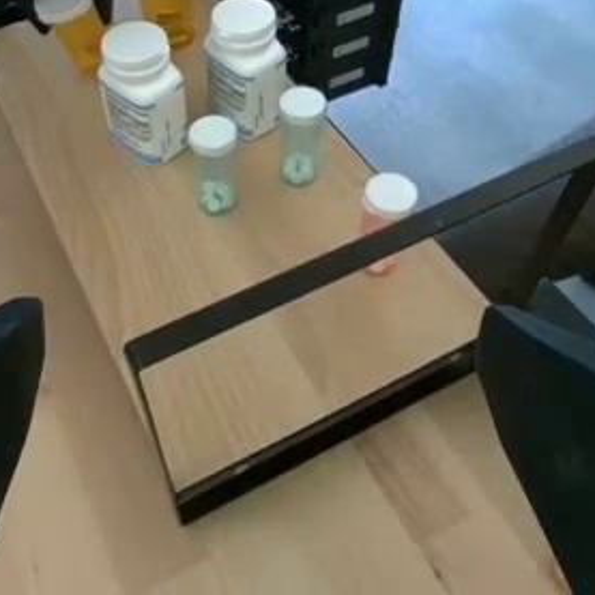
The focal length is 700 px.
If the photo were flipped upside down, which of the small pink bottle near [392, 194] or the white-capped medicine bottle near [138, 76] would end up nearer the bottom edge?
The white-capped medicine bottle.
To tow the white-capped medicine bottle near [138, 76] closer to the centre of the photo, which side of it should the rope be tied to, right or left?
Right.
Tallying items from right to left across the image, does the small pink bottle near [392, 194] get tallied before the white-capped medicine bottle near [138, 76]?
Yes.
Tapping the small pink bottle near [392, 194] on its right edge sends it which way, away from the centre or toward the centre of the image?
Toward the centre.
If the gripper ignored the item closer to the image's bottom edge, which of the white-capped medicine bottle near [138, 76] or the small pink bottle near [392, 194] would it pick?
The white-capped medicine bottle.
